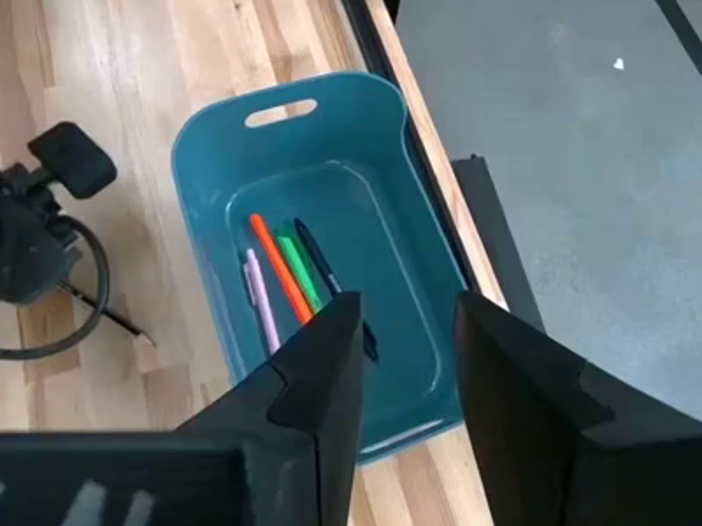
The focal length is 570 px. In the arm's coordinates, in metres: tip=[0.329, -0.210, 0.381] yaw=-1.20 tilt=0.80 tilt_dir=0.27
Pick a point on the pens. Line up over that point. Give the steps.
Pens: pixel (285, 274)
Going straight down, the gripper lands at: (325, 444)
Error right in the image ≈ -0.040 m
Error up in the image ≈ 0.140 m
Image right, in the arm's axes = (cos(yaw), sin(yaw)) = (cos(-1.20), sin(-1.20)) = (0.362, -0.932)
Image up, in the arm's axes = (-sin(yaw), cos(yaw)) = (0.932, 0.362)
Move = error right × image right + error up × image up = -0.040 × (0.362, -0.932) + 0.140 × (0.932, 0.362) = (0.116, 0.088) m
Goal = tip + move = (0.329, -0.210) + (0.116, 0.088) = (0.445, -0.122) m
Distance to move = √(0.116² + 0.088²) = 0.146 m
Lined up before moving (within 0.02 m)? 0.146 ≥ 0.02, so no
